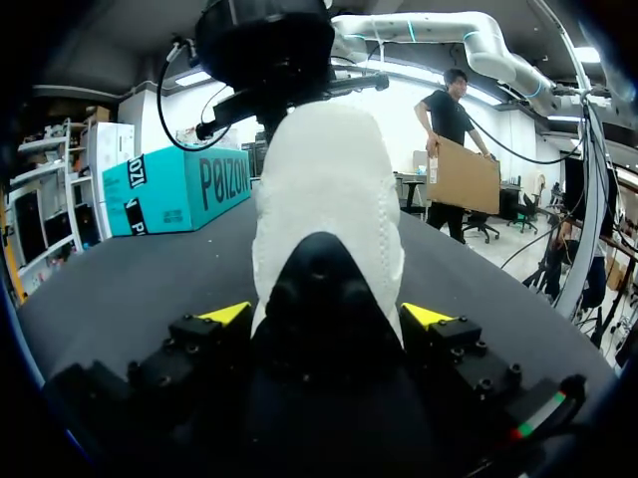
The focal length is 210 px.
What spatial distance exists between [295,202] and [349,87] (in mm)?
108

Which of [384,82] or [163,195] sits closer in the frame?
[384,82]

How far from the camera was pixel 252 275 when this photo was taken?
0.189 metres

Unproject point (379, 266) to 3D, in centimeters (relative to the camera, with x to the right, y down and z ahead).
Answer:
(2.0, 1.1, 7.3)

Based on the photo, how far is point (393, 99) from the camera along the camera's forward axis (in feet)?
8.767

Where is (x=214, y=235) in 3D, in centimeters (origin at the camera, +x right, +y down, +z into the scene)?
(-17.0, 0.1, 30.1)

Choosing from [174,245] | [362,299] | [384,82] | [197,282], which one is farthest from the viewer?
[174,245]

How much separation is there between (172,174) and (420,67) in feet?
11.373

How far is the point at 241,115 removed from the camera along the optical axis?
122 mm

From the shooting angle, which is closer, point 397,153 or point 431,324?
point 431,324

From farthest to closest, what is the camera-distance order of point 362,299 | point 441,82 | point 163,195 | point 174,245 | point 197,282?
1. point 441,82
2. point 163,195
3. point 174,245
4. point 197,282
5. point 362,299

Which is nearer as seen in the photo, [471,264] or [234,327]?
[234,327]

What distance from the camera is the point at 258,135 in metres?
2.551

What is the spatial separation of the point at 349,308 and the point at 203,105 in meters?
3.775

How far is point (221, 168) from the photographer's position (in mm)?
438

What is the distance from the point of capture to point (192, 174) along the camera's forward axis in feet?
1.023

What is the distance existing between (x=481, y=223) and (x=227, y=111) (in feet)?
10.167

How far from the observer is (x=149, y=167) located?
0.893ft

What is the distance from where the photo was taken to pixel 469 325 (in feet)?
0.207

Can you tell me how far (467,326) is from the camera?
0.063 meters

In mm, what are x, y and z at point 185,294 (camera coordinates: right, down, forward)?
(-121, 53, 152)

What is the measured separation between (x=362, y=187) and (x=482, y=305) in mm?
144

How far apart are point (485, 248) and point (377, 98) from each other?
262.7 centimetres
